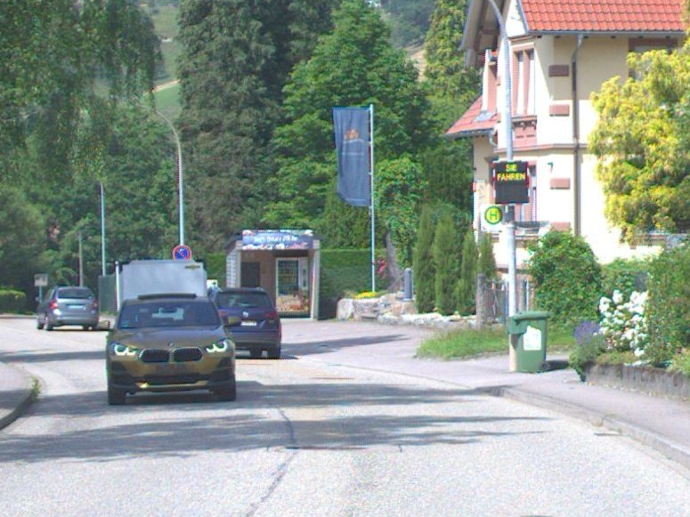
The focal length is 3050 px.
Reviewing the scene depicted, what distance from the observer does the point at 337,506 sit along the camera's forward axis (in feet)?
71.6

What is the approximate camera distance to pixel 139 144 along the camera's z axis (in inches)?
2709

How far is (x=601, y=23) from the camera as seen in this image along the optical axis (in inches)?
3138

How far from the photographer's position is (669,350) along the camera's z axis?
43.0 m
